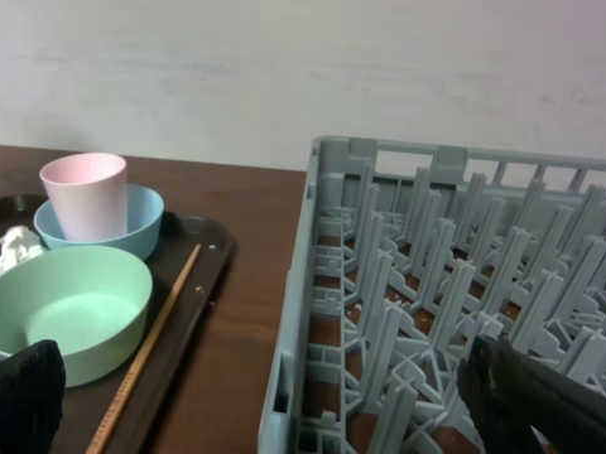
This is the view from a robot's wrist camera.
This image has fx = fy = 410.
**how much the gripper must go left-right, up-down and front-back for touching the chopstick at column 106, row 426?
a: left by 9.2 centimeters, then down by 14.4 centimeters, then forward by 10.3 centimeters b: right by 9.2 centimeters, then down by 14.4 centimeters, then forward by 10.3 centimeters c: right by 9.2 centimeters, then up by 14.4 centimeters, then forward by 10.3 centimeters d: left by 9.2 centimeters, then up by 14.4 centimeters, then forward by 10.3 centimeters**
a

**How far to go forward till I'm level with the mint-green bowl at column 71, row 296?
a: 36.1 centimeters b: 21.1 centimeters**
b

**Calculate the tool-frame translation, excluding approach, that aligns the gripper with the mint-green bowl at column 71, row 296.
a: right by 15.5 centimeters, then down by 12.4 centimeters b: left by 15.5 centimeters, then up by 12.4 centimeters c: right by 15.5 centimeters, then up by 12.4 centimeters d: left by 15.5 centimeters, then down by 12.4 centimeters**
d

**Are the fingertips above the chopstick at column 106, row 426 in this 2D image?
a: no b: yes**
b

